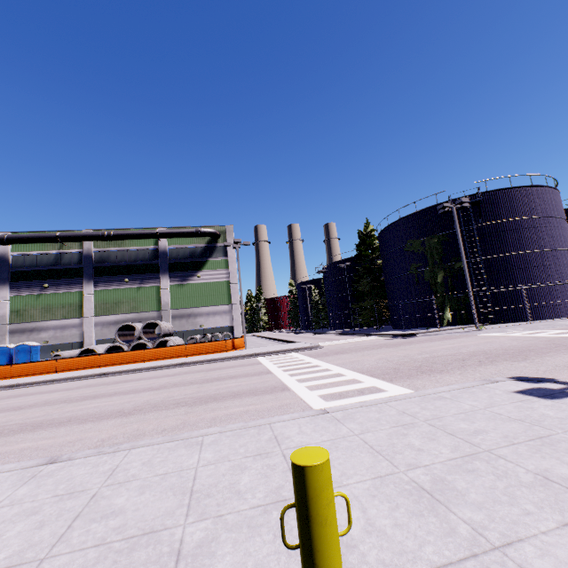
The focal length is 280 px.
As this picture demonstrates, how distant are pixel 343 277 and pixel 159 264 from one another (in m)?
30.2

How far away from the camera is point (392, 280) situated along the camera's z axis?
33.7 m

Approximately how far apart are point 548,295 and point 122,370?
34840 millimetres

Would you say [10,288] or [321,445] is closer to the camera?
[321,445]

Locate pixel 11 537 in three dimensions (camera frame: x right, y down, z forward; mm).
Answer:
(-2881, 2675, 2998)

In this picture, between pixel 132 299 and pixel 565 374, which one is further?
pixel 132 299

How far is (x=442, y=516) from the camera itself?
2635 millimetres

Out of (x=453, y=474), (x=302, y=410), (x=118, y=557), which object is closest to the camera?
(x=118, y=557)

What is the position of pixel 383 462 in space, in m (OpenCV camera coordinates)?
(1.30, 2.32, 3.69)

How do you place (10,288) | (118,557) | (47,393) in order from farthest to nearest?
1. (10,288)
2. (47,393)
3. (118,557)

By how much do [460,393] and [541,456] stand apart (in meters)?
2.90

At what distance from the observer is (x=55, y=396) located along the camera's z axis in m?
13.2

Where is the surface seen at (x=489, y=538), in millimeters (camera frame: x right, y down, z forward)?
(1687, 2088, 2332)

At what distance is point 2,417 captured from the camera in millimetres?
9953

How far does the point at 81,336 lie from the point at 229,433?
33.3 metres

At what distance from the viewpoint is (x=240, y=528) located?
2.76m

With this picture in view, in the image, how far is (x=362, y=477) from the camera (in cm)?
339

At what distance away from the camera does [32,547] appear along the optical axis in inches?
111

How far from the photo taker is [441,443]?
4.04 m

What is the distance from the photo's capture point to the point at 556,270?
25.3m

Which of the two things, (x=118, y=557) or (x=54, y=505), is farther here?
(x=54, y=505)

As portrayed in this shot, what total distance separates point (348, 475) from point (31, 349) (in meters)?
35.9

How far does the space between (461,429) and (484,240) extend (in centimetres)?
2759
